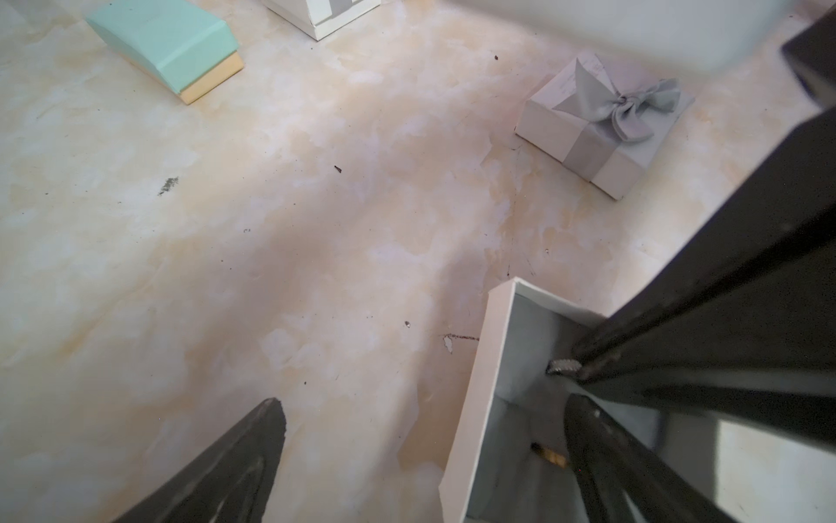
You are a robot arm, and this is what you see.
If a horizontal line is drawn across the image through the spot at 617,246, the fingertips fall below it.
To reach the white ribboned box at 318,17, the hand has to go left.
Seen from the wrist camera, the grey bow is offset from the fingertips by 95 millimeters right.
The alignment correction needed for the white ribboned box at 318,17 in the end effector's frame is 78 millimeters left and 135 millimeters up.
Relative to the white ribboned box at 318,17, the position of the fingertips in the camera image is lower.
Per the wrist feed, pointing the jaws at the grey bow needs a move up.
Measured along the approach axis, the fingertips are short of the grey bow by 116 millimeters.
